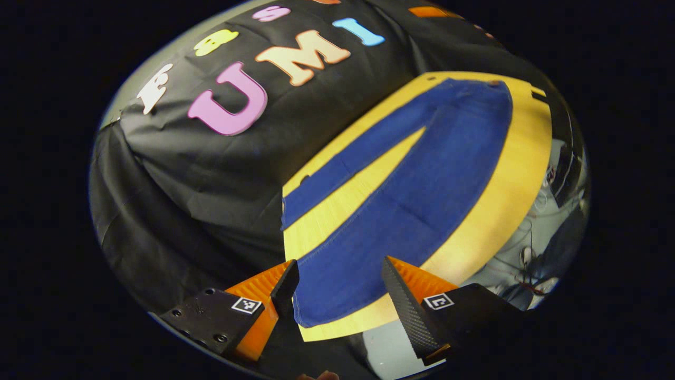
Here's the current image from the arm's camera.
> What's the range from the camera to pixel (337, 86)? (Unit: inches) Roughly is fine.
24 inches
> Of pixel (352, 164) and pixel (434, 134), which is a longer way from the camera?
Pixel (352, 164)
> Quick one: pixel (214, 161) nearer the lens than pixel (222, 218)? Reply YES or NO.
YES
> I'd like the distance from the camera to pixel (292, 168). (Unit: inches) Roughly is fine.
30 inches
> What distance separates pixel (379, 255) from the camera? (Unit: inches) Roughly is fine.
10 inches
